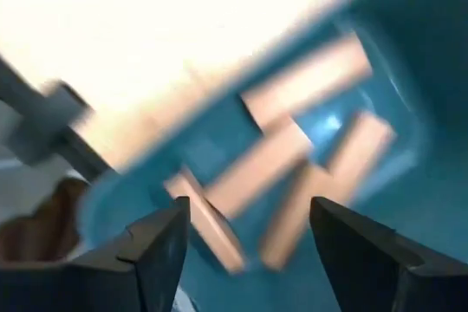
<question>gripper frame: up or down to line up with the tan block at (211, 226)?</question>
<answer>Down</answer>
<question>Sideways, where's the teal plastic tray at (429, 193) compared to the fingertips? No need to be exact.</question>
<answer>11 cm to the right</answer>
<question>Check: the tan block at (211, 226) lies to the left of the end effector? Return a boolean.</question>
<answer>True</answer>
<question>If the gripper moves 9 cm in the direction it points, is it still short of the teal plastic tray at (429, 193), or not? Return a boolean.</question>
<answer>False</answer>
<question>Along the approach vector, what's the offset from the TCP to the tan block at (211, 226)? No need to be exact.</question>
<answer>6 cm</answer>
